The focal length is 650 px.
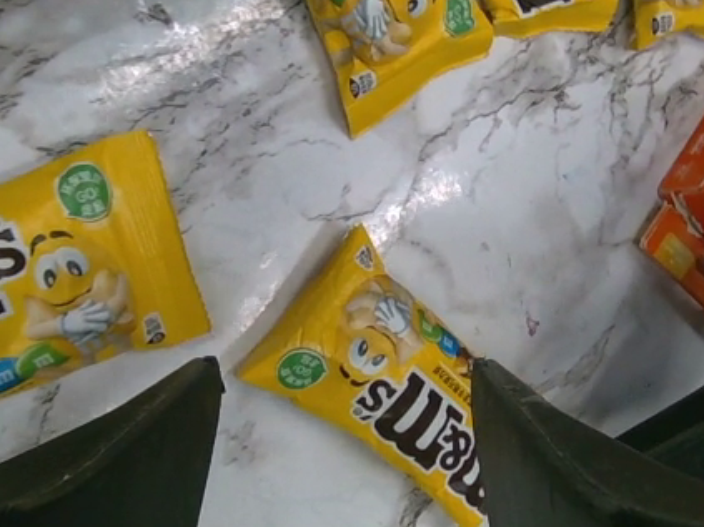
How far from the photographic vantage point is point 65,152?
7.58 inches

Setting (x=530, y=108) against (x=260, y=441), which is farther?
(x=530, y=108)

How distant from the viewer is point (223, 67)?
210 millimetres

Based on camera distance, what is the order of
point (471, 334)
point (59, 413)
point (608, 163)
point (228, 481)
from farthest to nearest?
1. point (608, 163)
2. point (471, 334)
3. point (228, 481)
4. point (59, 413)

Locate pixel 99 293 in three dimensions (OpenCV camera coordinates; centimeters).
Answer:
(-7.1, 0.9, 18.5)

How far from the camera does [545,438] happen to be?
94 millimetres

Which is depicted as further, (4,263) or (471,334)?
(471,334)

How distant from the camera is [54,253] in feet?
0.58

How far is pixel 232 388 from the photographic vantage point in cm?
22.0

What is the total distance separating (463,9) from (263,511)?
190 millimetres

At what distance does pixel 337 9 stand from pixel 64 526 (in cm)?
17.5

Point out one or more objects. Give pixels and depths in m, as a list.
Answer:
- lone packet [391, 384]: 0.217 m

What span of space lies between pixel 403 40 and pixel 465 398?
12.6cm

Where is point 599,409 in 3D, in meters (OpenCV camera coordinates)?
(0.115, 0.068, 0.296)

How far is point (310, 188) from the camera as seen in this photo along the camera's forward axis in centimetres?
22.6

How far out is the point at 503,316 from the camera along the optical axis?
267mm

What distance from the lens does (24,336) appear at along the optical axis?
0.18 m

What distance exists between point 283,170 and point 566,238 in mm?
130
